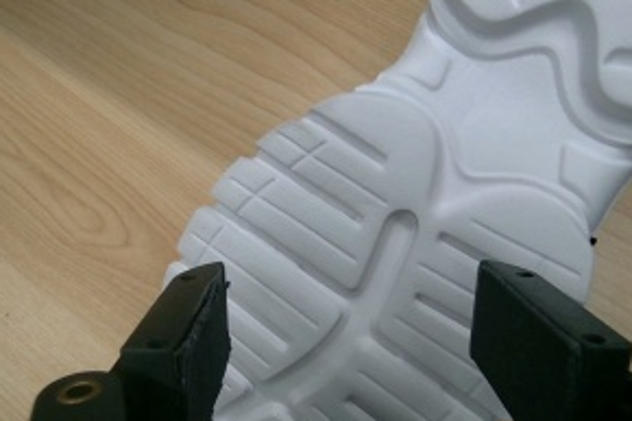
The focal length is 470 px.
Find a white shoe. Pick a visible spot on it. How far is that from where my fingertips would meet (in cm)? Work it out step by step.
Where the fingertips would meet: at (348, 298), depth ~ 11.2 cm
White shoe: at (463, 164), depth ~ 12.0 cm
Ahead = object depth - fingertip depth = 12.0 - 11.2 = 0.8 cm
Right of the fingertips ~ 3.0 cm
Down from the fingertips ~ -3.3 cm
Straight-line distance = sqrt(ahead**2 + right**2 + down**2) = sqrt(0.8**2 + 3.0**2 + (-3.3)**2) = 4.5 cm
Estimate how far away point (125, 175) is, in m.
0.208
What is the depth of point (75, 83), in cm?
22.2
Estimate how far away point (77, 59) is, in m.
0.225
